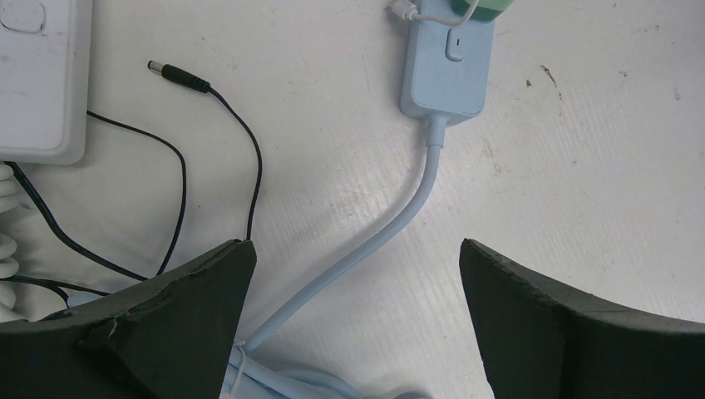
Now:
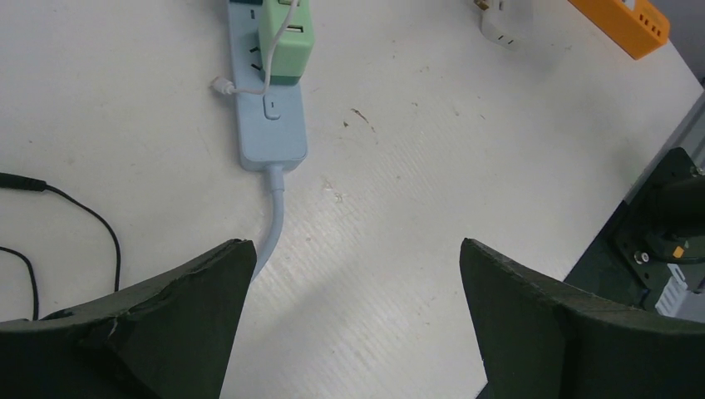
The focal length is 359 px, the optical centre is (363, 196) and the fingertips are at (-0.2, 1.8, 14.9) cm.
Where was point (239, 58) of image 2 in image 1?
out of view
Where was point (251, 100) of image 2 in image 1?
[434, 31]
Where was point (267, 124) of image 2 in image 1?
[445, 64]
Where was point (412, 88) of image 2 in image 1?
[627, 52]
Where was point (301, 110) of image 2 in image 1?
[488, 55]
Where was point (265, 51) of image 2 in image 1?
out of view
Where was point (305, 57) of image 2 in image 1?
out of view
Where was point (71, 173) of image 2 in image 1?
[232, 79]
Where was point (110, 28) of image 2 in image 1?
out of view
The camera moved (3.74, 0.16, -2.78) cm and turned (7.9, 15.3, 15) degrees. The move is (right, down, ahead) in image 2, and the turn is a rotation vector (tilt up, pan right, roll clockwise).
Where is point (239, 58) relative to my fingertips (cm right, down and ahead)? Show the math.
Match in image 1: out of view, so can't triangulate
Depth by eye: about 23.4 cm
Right of the camera = (x - centre x) * depth / focal length = (239 - 363) * 23.4 / 359 = -8.1 cm
Down from the camera = (y - centre y) * depth / focal length = (58 - 196) * 23.4 / 359 = -9.0 cm
Offset = (right, down, depth) - fingertips = (-8.1, -9.0, 23.4) - (-0.2, 1.8, 14.9) = (-7.9, -10.8, 8.5) cm
Is that point where the fingertips would close? no
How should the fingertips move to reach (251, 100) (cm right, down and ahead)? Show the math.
Match in image 1: (434, 31)
Lens distortion: small
Corrected for the turn = (434, 31) rotated by (-7.9, -15.3, -15) degrees = (301, 88)
Disparity in x = 301 - 251 = 50 px
Pixels from centre = 301 - 363 = -62 px
Depth = (focal length * move right - pixels from centre * move ahead) / disparity = (359 * 3.74 - (-62) * (-2.78)) / 50 = (1342.66 - 172.36) / 50 = 1170.3 / 50 = 23.4 cm
Right of the camera = (x - centre x) * depth / focal length = (251 - 363) * 23.4 / 359 = -7.3 cm
Down from the camera = (y - centre y) * depth / focal length = (100 - 196) * 23.4 / 359 = -6.3 cm
Offset = (right, down, depth) - fingertips = (-7.3, -6.3, 23.4) - (-0.2, 1.8, 14.9) = (-7.1, -8.1, 8.5) cm
Is that point where the fingertips would close? no
